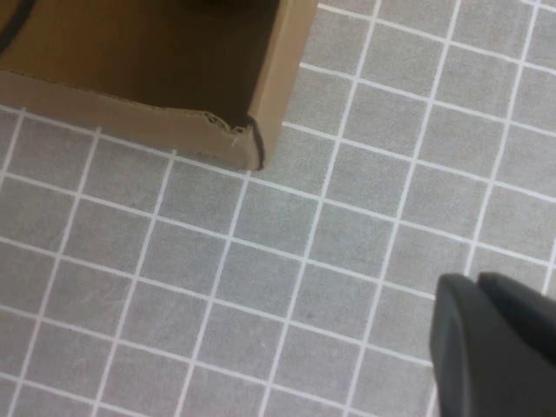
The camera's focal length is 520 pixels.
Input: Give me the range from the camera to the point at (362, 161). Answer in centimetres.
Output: Approximately 32.5 centimetres.
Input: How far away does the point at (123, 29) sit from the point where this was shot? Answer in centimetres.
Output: Approximately 32.7 centimetres.
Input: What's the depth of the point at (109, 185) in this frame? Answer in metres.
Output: Approximately 0.324 metres.
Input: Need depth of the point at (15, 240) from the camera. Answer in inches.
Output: Approximately 12.7 inches.
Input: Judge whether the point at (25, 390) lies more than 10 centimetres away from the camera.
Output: Yes.
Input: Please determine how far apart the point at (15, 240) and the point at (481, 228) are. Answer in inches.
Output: Approximately 11.2 inches.
